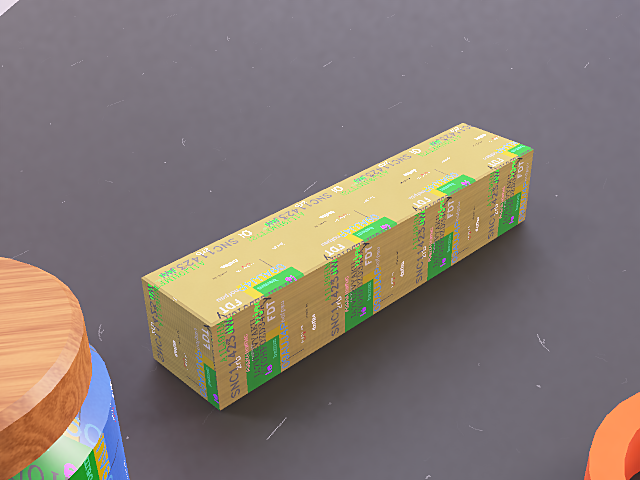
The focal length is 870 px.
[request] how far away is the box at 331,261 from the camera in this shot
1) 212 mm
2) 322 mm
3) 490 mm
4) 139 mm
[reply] 2
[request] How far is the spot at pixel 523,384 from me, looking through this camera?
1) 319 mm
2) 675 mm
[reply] 1
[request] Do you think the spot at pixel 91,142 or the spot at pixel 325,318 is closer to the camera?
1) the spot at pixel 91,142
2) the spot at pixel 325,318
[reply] 2
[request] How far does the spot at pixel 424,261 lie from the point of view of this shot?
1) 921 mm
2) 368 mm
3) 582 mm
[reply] 2
